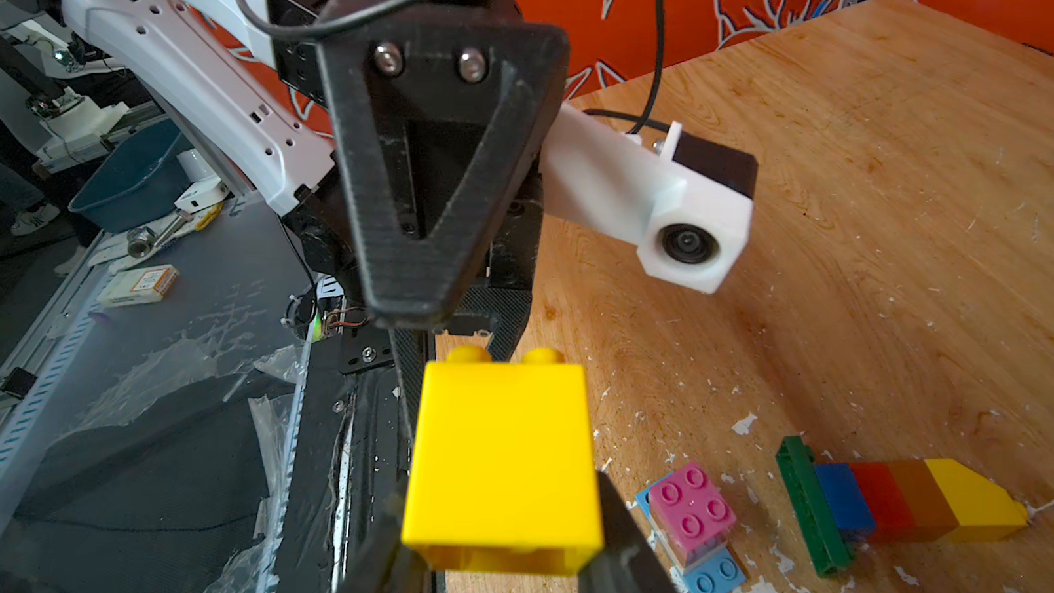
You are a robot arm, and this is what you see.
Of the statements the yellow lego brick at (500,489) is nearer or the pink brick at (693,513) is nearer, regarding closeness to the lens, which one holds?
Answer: the yellow lego brick is nearer
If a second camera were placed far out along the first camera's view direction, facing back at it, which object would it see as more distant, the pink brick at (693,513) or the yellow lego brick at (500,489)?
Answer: the yellow lego brick
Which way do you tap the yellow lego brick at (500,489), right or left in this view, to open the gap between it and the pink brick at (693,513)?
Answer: left
